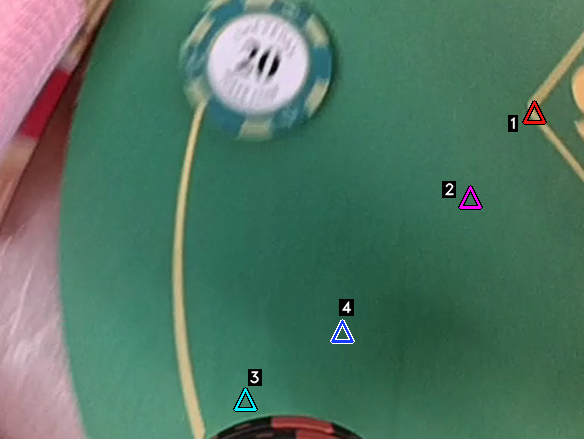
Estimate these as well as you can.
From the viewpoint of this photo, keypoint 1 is 149 millimeters away.
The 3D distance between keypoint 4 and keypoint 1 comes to 90 millimeters.
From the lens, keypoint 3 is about 144 millimeters away.
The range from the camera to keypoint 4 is 146 millimeters.
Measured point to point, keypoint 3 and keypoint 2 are 89 millimeters apart.
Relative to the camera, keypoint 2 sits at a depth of 148 millimeters.
